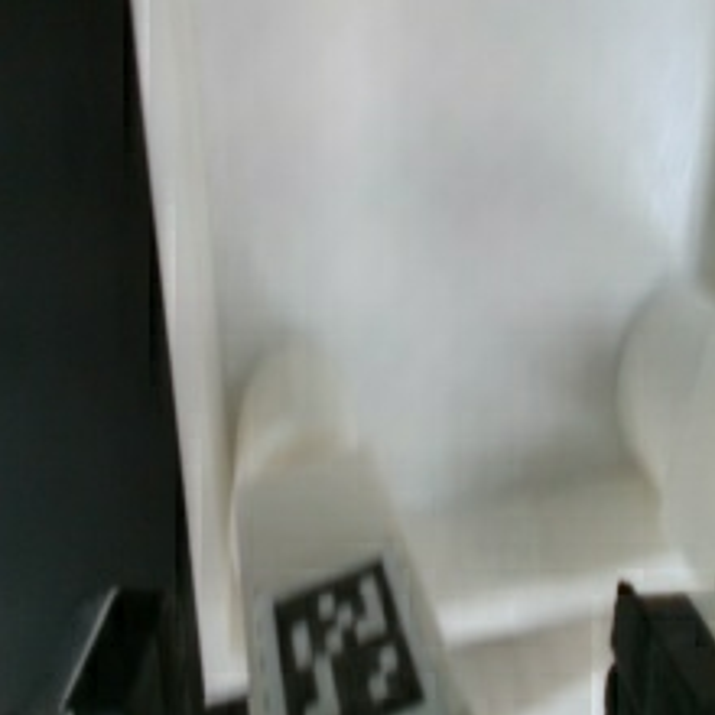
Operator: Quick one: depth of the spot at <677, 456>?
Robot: 0.137m
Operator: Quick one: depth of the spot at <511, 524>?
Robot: 0.155m
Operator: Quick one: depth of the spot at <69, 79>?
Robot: 0.121m
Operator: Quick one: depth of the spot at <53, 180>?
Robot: 0.126m
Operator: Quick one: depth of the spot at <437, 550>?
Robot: 0.148m
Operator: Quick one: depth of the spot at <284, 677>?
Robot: 0.079m
